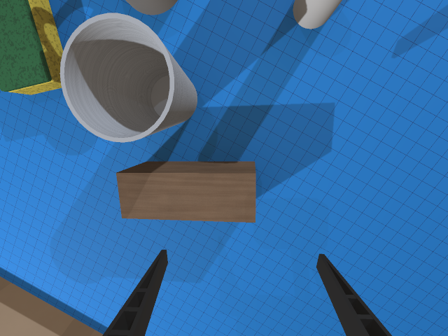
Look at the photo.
Relative to the gripper's current aim, how far over and up or down is the sponge seen at 28,48?
Answer: Left: 0.209 m, up: 0.130 m
Approach-axis distance from fingertips to the sponge seen at 28,48, please.
Answer: Around 0.141 m
